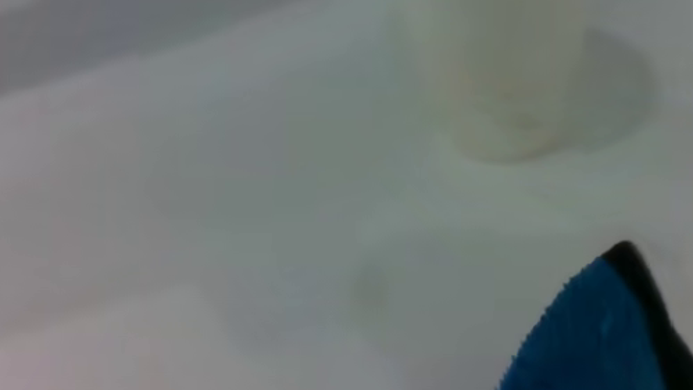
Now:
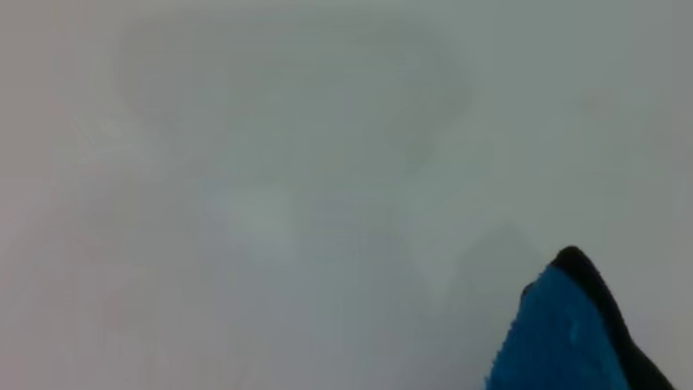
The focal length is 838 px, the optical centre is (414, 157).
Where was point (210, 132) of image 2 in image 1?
out of view
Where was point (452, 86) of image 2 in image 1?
out of view
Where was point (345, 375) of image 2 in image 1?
out of view
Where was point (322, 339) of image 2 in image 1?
out of view
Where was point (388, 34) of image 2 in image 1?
out of view
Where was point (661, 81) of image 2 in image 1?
out of view
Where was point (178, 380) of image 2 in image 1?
out of view
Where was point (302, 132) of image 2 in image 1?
out of view
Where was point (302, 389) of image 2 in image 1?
out of view
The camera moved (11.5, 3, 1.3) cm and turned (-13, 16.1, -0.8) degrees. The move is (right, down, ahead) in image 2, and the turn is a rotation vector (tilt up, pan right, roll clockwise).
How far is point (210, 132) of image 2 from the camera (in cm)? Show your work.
In image 1: out of view, so can't triangulate
Depth by eye ≈ 24.4 cm
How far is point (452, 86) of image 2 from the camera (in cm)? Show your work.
In image 1: out of view, so can't triangulate
Depth by eye ≈ 26.8 cm
